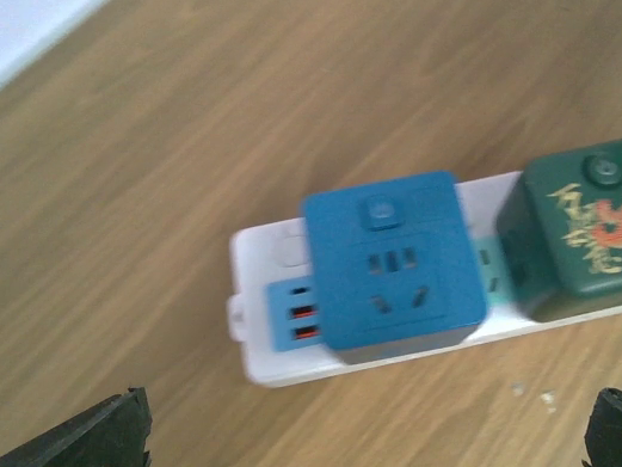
Forward gap along the tool axis between gripper tips and the blue plug block at (x=395, y=271) (inches)? Around 2.9 inches to go.
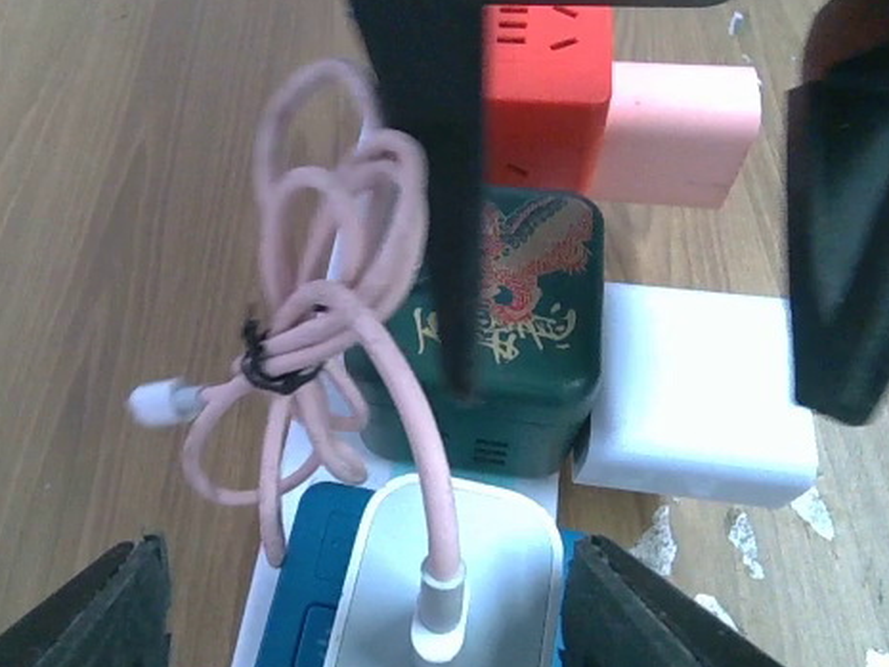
Forward gap along the tool axis between gripper tips and the dark green adapter (inches)? Around 3.7 inches to go.
